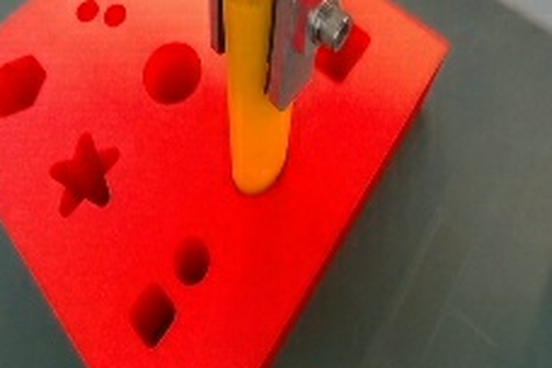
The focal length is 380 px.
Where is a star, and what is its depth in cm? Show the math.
Position in the image: (85, 177)
Endpoints: (55, 180), (109, 167)
Size in pixels = sqrt((109 - 55)**2 + (180 - 167)**2) = 56 px
True size ~ 2.9 cm
Distance from the camera = focal length * true size / size in pixels = 380 * 2.9 / 56 = 19.7 cm
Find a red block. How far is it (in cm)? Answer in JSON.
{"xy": [342, 221], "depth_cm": 18.5}
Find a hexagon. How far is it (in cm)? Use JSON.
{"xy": [18, 85], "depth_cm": 24.4}
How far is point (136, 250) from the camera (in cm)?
18.3
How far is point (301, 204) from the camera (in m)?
0.19
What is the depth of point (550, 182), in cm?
24.1
